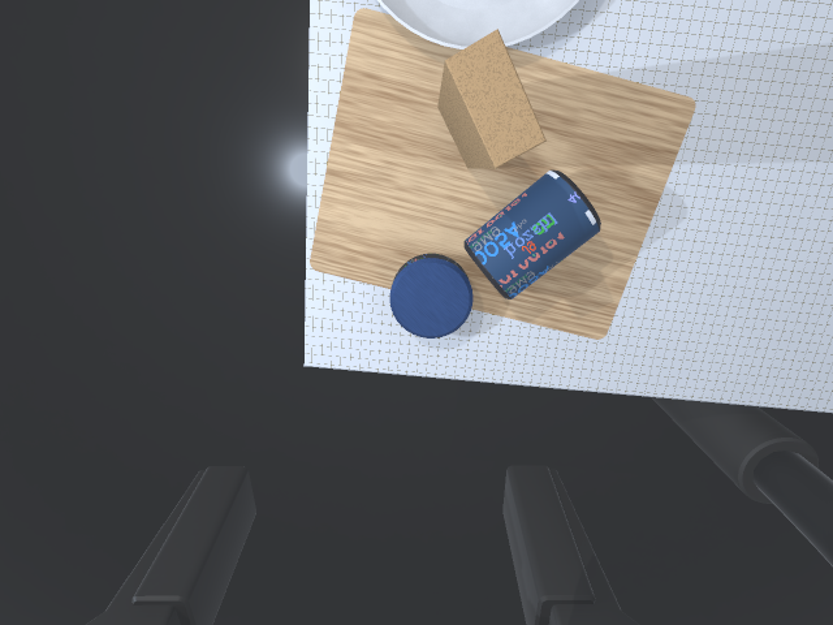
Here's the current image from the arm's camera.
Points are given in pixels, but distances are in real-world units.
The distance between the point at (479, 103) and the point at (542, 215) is 17 cm.
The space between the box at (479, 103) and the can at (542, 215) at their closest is 4 cm.
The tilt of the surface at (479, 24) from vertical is 67 degrees.
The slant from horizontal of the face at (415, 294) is 0 degrees.
